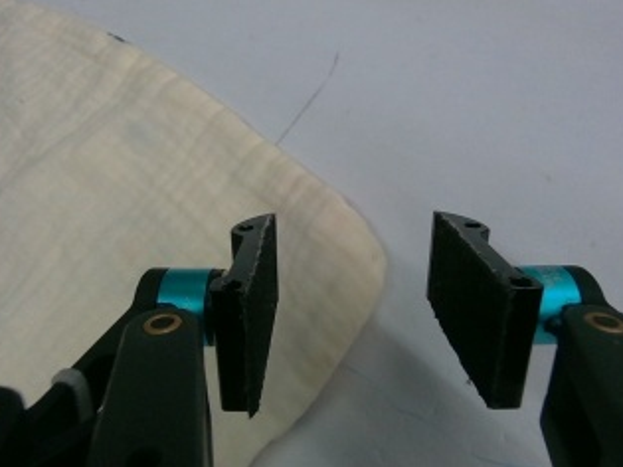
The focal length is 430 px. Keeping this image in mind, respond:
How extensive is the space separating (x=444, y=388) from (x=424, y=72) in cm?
10.8

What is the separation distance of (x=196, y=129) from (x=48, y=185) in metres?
0.064

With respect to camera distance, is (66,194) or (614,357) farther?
(66,194)

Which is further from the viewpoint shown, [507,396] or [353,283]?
[353,283]

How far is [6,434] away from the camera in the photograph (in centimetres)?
4.9

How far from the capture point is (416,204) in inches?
5.27

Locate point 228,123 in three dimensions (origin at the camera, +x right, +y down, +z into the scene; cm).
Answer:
(-3.2, -4.2, 16.3)

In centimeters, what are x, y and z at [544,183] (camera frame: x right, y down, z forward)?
(7.0, -1.5, 12.9)

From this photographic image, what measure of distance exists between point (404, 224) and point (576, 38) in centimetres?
9.2

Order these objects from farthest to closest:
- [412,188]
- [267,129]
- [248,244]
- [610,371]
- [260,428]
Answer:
[267,129] → [412,188] → [260,428] → [248,244] → [610,371]

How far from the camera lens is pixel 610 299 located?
0.112 m

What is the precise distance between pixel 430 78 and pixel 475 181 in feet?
0.147

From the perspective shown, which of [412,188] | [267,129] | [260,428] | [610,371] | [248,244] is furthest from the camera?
[267,129]

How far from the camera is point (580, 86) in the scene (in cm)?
14.0

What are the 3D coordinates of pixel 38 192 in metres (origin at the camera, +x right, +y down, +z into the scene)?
(-0.107, -0.016, 0.168)

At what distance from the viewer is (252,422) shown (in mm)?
117

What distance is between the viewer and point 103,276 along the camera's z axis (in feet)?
0.478

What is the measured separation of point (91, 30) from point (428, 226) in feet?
0.609

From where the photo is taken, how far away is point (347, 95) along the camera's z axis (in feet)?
0.516

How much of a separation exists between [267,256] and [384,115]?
3.17 inches

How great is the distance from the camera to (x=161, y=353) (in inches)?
2.42

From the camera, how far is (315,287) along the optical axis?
12.9 centimetres

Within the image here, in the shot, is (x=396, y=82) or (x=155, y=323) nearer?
(x=155, y=323)
